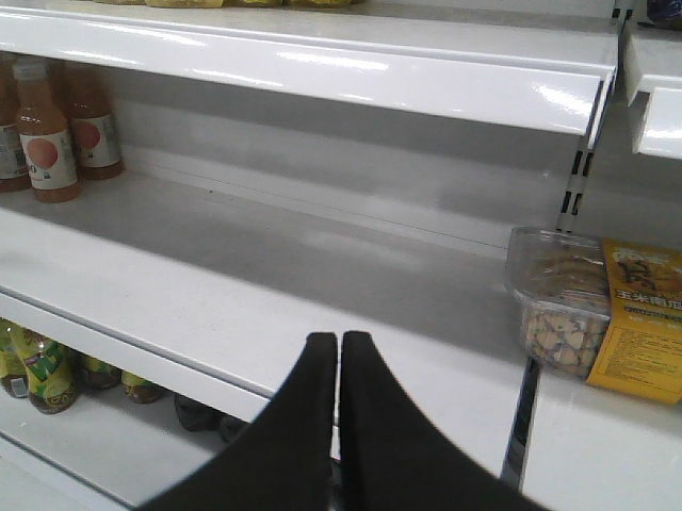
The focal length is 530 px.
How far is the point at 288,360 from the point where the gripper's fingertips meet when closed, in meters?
0.399

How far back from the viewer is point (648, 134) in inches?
8.93

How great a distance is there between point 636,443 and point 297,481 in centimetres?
45.5

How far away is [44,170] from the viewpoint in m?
0.792

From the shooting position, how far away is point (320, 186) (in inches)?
30.06

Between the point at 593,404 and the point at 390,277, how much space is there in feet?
0.842

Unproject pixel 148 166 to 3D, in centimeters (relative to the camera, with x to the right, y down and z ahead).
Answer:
(-33.3, -13.0, 92.3)

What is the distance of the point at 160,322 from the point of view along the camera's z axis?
0.558 meters

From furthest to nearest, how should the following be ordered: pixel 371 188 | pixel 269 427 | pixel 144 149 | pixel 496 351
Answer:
1. pixel 144 149
2. pixel 371 188
3. pixel 496 351
4. pixel 269 427

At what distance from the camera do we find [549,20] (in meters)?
0.467

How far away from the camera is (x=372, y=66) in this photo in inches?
11.66

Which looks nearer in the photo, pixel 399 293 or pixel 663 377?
pixel 663 377

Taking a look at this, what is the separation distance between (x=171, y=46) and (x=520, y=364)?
1.344 ft

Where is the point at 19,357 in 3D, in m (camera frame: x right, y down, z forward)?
(-0.470, 0.171, 0.781)

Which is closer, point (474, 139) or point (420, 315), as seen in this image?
point (420, 315)

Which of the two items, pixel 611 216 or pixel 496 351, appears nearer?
pixel 496 351

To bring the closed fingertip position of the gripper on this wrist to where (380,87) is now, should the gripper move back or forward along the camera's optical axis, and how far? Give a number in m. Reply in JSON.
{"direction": "forward", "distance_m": 0.176}

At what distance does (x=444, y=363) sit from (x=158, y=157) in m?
0.626

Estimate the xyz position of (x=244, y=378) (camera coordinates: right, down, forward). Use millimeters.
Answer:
(-87, 126, 485)

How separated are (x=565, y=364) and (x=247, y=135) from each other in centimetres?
53.2

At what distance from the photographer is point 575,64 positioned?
26.1 cm

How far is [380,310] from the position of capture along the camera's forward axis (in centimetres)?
58.1

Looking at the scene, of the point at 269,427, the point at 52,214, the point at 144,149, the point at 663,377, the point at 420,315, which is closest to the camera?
the point at 269,427

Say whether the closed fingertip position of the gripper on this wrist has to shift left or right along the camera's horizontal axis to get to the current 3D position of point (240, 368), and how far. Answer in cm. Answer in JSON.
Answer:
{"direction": "left", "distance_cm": 9.4}

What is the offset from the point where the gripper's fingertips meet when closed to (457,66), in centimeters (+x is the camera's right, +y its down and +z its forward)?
(6.1, -12.2, 15.7)

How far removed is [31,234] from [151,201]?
0.170 m

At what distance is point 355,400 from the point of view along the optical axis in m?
0.087
